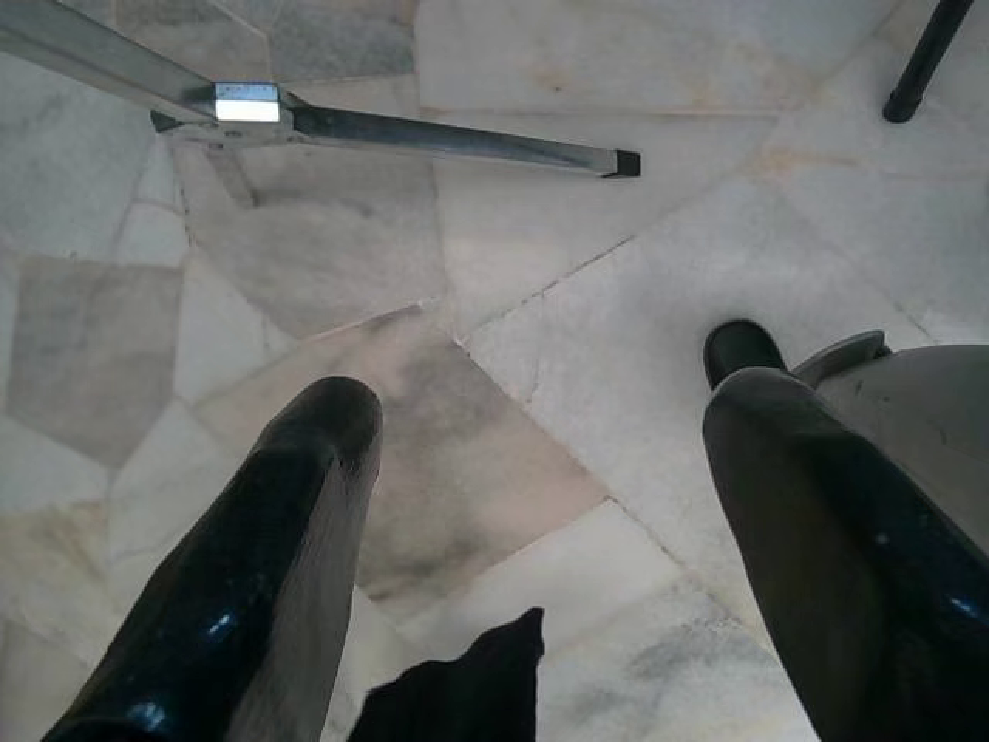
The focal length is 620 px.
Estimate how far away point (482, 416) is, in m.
0.662
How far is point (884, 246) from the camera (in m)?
0.562
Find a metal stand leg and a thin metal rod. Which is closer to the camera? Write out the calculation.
Metal stand leg: pixel (901, 107), depth ≈ 52.7 cm
Thin metal rod: pixel (42, 31), depth ≈ 24.6 cm
Depths: 24.6 < 52.7
Closer: thin metal rod
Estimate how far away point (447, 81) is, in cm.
61.4
